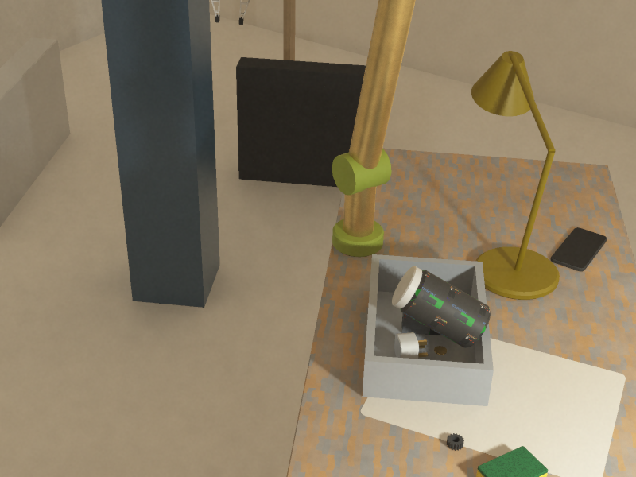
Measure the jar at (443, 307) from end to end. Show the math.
Real size ≈ 15.6 cm
Edges: (399, 282), (484, 331)
Size in pixels = sqrt((484 - 399)^2 + (331 - 282)^2) = 98 px
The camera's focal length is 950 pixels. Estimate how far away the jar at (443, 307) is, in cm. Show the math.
Depth = focal length * real size / size in pixels = 950 * 15.6 / 98 = 151.2 cm
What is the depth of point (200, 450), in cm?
263.0
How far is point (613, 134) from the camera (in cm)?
433.0
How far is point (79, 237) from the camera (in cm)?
351.6
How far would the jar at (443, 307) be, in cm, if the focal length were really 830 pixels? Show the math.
Depth = focal length * real size / size in pixels = 830 * 15.6 / 98 = 132.1 cm
